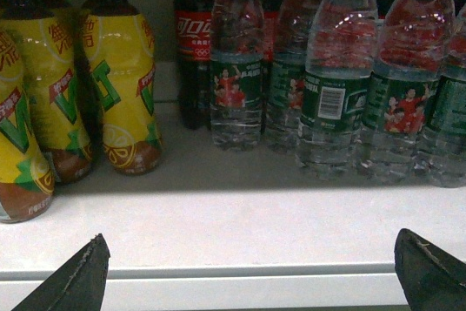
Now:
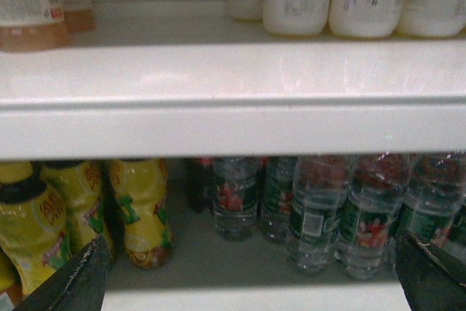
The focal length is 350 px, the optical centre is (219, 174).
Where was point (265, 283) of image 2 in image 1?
[273, 187]
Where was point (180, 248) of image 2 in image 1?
[171, 158]
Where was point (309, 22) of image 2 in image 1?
out of view
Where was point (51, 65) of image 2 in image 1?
out of view
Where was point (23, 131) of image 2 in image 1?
out of view
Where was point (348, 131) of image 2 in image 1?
out of view
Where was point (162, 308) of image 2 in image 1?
[146, 209]
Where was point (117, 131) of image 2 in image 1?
out of view
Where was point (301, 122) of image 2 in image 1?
out of view
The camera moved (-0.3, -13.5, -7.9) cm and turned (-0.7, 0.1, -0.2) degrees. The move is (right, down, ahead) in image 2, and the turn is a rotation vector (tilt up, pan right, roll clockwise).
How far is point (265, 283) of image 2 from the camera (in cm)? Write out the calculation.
Match in image 1: (273, 187)
Lens distortion: small
With the camera's turn undone = (273, 187) rotated by (0.7, -0.1, 0.2) degrees = (272, 183)
Parallax in y = 183 - 283 = -100 px
Pixels from centre = 183 - 174 = 9 px
Depth = (focal length · move down - pixels from centre · move ahead) / parallax = (350 · (-13.5) - 9 · (-7.9)) / (-100) = (-4725 - (-71.1)) / (-100) = -4653.9 / (-100) = 46.5 cm
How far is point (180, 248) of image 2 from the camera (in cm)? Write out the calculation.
Match in image 1: (171, 158)
Lens distortion: small
With the camera's turn undone = (171, 158) rotated by (0.7, -0.1, 0.2) degrees = (170, 154)
Parallax in y = 154 - 248 = -94 px
Pixels from centre = 154 - 174 = -20 px
Depth = (focal length · move down - pixels from centre · move ahead) / parallax = (350 · (-13.5) - (-20) · (-7.9)) / (-94) = (-4725 - 158) / (-94) = -4883 / (-94) = 51.9 cm
